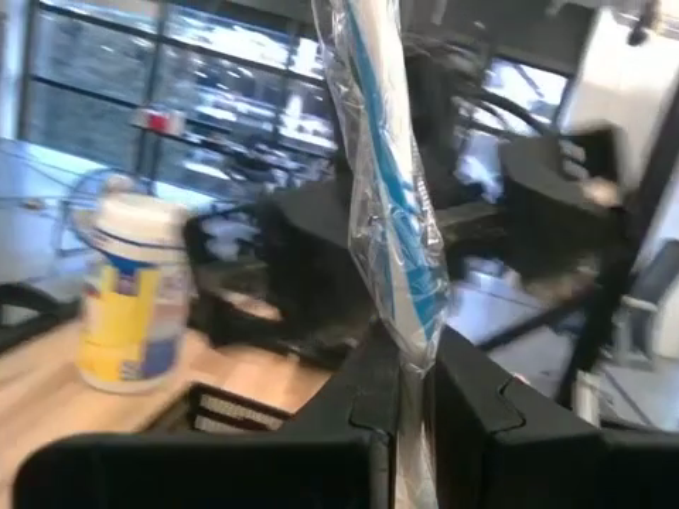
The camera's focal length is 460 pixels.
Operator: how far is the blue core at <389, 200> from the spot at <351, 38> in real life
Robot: 3.3 cm
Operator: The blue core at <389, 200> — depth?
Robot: 9.0 cm
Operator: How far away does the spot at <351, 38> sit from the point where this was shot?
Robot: 9.0 cm
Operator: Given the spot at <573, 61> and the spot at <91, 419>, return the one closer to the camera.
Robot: the spot at <91, 419>
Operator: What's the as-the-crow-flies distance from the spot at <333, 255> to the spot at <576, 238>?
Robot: 10.2 cm
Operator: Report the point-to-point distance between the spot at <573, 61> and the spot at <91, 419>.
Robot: 483.1 cm
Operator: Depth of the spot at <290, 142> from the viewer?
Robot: 420.8 cm
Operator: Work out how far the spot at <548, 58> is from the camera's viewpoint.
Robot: 421.2 cm
